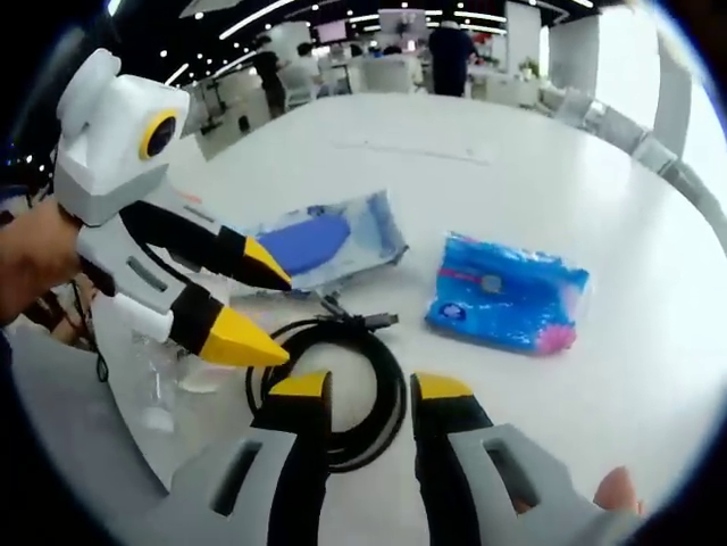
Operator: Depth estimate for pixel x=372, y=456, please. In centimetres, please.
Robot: About 12.0cm.
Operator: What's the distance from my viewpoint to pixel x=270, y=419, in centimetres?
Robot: About 6.9cm.
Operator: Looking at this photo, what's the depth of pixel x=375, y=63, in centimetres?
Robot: About 154.0cm.
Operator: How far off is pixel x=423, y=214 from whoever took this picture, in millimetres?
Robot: About 266mm.
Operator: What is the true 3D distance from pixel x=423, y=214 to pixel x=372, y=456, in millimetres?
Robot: About 241mm.
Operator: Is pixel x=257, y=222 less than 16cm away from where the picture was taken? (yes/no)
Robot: No.
